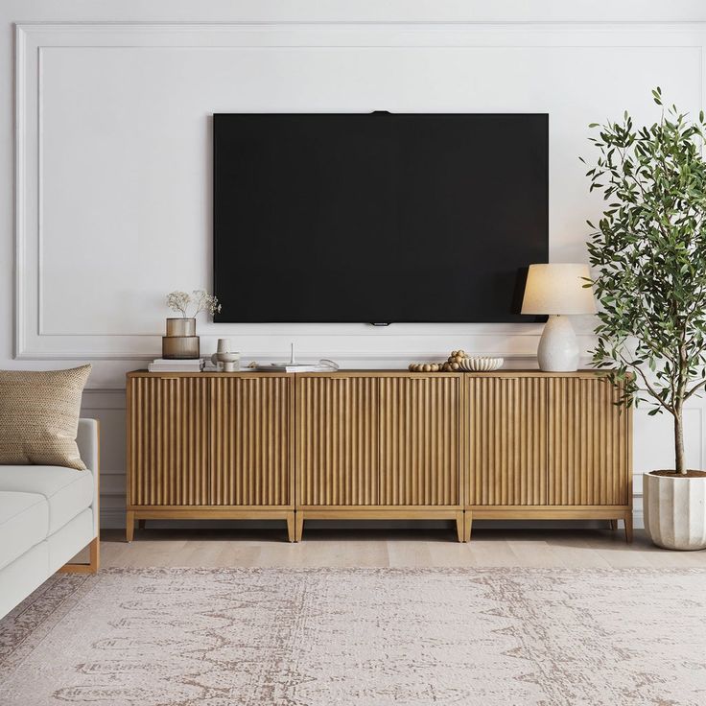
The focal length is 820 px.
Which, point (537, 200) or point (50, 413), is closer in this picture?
point (50, 413)

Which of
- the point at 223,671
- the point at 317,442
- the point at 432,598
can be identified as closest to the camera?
the point at 223,671

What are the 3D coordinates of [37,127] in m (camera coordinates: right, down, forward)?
(-1.62, -1.16, 4.21)

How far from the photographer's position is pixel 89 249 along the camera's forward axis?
4.23 m

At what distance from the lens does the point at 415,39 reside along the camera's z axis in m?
4.20

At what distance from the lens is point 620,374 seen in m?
3.73

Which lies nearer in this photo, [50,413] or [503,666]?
[503,666]

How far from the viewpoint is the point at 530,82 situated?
4.22m

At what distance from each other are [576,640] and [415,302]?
2030mm

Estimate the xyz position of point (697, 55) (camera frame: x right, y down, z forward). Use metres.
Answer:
(1.77, -1.53, 4.22)

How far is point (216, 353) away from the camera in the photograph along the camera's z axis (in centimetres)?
397

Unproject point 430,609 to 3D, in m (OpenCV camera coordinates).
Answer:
(0.27, 0.90, 2.89)

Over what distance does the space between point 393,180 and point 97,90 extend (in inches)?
62.7

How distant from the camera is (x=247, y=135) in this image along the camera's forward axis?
4184mm

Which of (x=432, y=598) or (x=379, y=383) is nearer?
(x=432, y=598)

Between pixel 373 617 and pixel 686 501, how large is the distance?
5.54 ft

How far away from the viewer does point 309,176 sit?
4195mm

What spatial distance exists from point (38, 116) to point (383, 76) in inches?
70.1

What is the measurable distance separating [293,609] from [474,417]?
1.38m

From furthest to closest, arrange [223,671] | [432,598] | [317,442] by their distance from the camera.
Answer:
[317,442]
[432,598]
[223,671]

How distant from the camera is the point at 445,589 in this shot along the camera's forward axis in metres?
3.14

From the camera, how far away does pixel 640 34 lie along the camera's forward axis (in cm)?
421

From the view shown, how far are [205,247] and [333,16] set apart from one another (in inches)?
53.0
